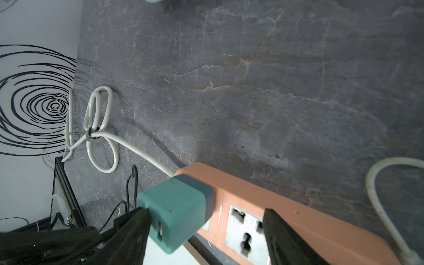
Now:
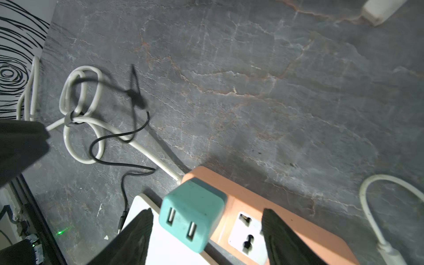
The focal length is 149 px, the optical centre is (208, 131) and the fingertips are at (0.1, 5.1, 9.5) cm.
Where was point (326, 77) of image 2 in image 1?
[304, 46]
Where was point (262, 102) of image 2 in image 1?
[238, 90]
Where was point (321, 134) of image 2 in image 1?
[307, 115]
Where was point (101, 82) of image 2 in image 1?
[111, 99]
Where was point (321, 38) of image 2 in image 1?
[293, 2]
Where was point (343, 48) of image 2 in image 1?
[321, 5]
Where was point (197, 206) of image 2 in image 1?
[166, 203]
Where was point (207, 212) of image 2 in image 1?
[172, 208]
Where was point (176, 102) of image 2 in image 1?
[164, 106]
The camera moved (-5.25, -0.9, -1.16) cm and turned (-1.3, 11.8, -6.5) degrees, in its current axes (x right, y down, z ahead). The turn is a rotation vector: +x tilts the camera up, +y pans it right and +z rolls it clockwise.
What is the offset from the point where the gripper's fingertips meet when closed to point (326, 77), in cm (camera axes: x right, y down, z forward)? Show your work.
Same point in image 1: (304, 46)
Lens distortion: small
With the camera's turn undone = (304, 46) rotated by (1.3, -11.8, 6.5) degrees = (274, 60)
Disparity in x = 274 - 326 = -52 px
Pixels from centre = 274 - 208 = 66 px
Depth = (focal length × move right - pixels from centre × move ahead) / disparity = (149 × (-5.25) - 66 × (-1.16)) / (-52) = (-782.25 - (-76.56)) / (-52) = -705.69 / (-52) = 13.6 cm
Right of the camera ≈ 10.8 cm
Down from the camera ≈ -4.7 cm
Offset = (right, down, depth) - fingertips = (10.8, -4.7, 13.6) - (0.1, 5.1, 9.5) = (10.7, -9.8, 4.1) cm
Between the fingers? no
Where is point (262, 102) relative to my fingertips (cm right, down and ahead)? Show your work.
Same point in image 1: (238, 90)
Lens distortion: small
With the camera's turn undone = (238, 90) rotated by (1.3, -11.8, 6.5) degrees = (212, 89)
Disparity in x = 212 - 262 = -50 px
Pixels from centre = 212 - 208 = 4 px
Depth = (focal length × move right - pixels from centre × move ahead) / disparity = (149 × (-5.25) - 4 × (-1.16)) / (-50) = (-782.25 - (-4.64)) / (-50) = -777.61 / (-50) = 15.6 cm
Right of the camera = (x - centre x) × depth / focal length = (262 - 208) × 15.6 / 149 = 5.7 cm
Down from the camera = (y - centre y) × depth / focal length = (102 - 131) × 15.6 / 149 = -3.0 cm
Offset = (right, down, depth) - fingertips = (5.7, -3.0, 15.6) - (0.1, 5.1, 9.5) = (5.6, -8.1, 6.1) cm
Between the fingers? no
